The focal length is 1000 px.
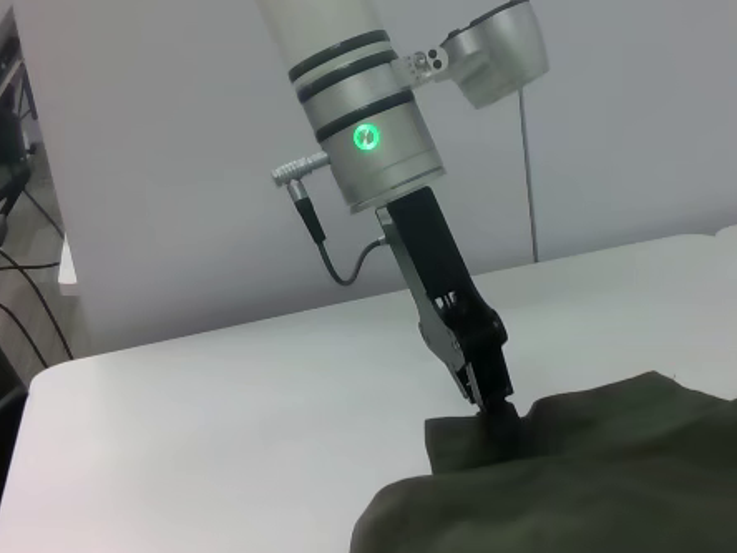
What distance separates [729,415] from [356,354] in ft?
0.964

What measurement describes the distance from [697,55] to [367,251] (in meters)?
0.350

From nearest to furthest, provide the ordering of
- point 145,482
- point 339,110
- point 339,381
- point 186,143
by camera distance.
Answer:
1. point 339,110
2. point 145,482
3. point 339,381
4. point 186,143

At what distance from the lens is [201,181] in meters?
0.861

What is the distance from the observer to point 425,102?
0.870 metres

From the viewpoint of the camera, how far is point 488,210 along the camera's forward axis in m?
0.912

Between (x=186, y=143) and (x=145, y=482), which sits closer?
(x=145, y=482)

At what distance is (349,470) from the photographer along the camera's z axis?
60.7 centimetres

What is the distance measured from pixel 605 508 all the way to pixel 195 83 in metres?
0.499

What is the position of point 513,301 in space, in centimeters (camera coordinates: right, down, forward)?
(12.0, 2.1, 82.8)

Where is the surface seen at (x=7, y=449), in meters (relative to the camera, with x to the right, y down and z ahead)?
(-0.264, 0.126, 0.766)

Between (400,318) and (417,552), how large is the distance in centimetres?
34.5

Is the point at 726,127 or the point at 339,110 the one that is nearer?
the point at 339,110

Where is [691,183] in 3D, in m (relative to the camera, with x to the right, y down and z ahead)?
(0.306, -0.088, 0.939)

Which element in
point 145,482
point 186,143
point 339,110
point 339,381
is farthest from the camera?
point 186,143

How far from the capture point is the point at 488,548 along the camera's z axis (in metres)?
0.492

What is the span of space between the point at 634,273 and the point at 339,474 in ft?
1.203

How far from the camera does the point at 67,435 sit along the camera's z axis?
712mm

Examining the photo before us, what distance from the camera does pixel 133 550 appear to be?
1.845 ft

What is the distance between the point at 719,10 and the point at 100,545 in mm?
681

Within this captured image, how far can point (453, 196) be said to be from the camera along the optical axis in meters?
0.902

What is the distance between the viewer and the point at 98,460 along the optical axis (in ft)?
2.196

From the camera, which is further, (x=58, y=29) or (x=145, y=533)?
(x=58, y=29)
